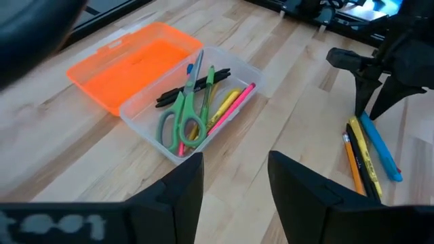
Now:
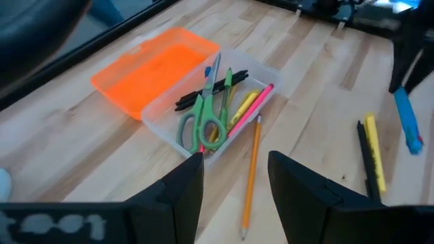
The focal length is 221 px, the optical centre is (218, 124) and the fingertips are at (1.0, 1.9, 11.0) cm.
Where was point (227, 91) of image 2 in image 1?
[209, 89]
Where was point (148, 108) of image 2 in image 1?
[127, 103]
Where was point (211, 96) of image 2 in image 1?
[193, 94]
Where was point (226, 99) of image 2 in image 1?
[208, 97]
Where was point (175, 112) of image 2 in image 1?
[155, 108]
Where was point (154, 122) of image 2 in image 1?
[134, 118]
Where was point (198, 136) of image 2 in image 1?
[178, 134]
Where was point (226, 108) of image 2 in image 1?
[207, 106]
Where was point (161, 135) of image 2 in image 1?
[140, 132]
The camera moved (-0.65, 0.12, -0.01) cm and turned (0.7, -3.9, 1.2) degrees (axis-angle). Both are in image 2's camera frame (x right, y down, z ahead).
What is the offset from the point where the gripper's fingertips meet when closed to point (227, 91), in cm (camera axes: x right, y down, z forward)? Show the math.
Same point in image 1: (209, 89)
Lens distortion: small
Corrected for the turn = (209, 89) rotated by (-0.7, 3.9, -1.2) degrees = (223, 92)
Shift in x = 223 - 227 = -4 px, too small to triangulate
Depth ≈ 36.5 cm
Right of the camera = (x - centre x) × depth / focal length = (227 - 218) × 36.5 / 221 = 1.5 cm
Down from the camera = (y - centre y) × depth / focal length = (91 - 124) × 36.5 / 221 = -5.5 cm
Offset = (right, down, depth) - fingertips = (1.5, -5.5, 36.5) - (1.0, 1.9, 11.0) = (0.5, -7.4, 25.5) cm
Between the fingers? no
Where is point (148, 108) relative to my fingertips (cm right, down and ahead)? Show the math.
Same point in image 1: (127, 103)
Lens distortion: small
Corrected for the turn = (127, 103) rotated by (-0.7, 3.9, -1.2) degrees = (144, 108)
Shift in x = 144 - 148 = -4 px, too small to triangulate
Depth ≈ 32.6 cm
Right of the camera ≈ -10.5 cm
Down from the camera ≈ -2.4 cm
Offset = (right, down, depth) - fingertips = (-10.5, -2.4, 32.6) - (1.0, 1.9, 11.0) = (-11.5, -4.3, 21.6) cm
Between the fingers? no
